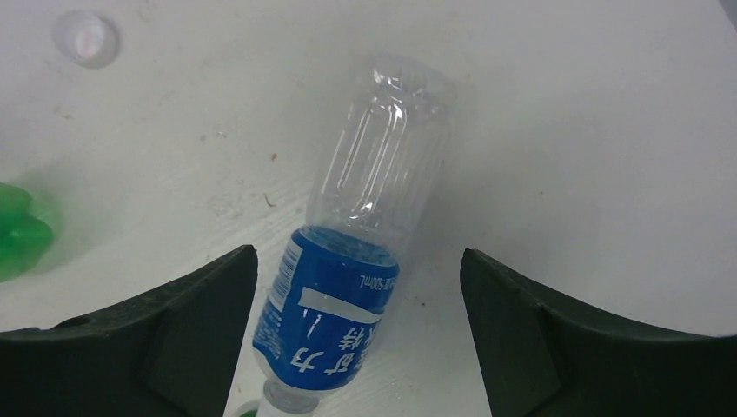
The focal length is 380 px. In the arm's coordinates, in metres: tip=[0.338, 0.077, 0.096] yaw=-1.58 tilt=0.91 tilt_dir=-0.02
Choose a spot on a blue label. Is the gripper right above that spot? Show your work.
Blue label: at (331, 290)
Spot straight below the gripper: (358, 248)
Error right in the picture: about -0.012 m
Error up in the picture: about -0.018 m
Picture right, in the arm's axes = (cos(yaw), sin(yaw)) = (cos(-1.58), sin(-1.58)) = (-0.009, -1.000)
Picture up, in the arm's axes = (-sin(yaw), cos(yaw)) = (1.000, -0.009)
Move = error right * picture right + error up * picture up = -0.012 * (-0.009, -1.000) + (-0.018) * (1.000, -0.009) = (-0.018, 0.012) m
Goal = tip + move = (0.338, 0.077) + (-0.018, 0.012) = (0.320, 0.089) m
Distance to move = sqrt((-0.018)^2 + 0.012^2) = 0.022 m
Lined up (within 0.02 m)? 0.022 >= 0.02, so no
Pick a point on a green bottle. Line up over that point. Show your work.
Green bottle: at (26, 234)
Spot straight below the gripper: (358, 248)
Error right in the picture: about -0.189 m
Error up in the picture: about 0.005 m
Picture right, in the arm's axes = (cos(yaw), sin(yaw)) = (cos(-1.58), sin(-1.58)) = (-0.009, -1.000)
Picture up, in the arm's axes = (-sin(yaw), cos(yaw)) = (1.000, -0.009)
Move = error right * picture right + error up * picture up = -0.189 * (-0.009, -1.000) + 0.005 * (1.000, -0.009) = (0.007, 0.189) m
Goal = tip + move = (0.338, 0.077) + (0.007, 0.189) = (0.345, 0.266) m
Distance to move = sqrt(0.007^2 + 0.189^2) = 0.189 m
Lined up before the move (within 0.02 m)? 0.189 >= 0.02, so no
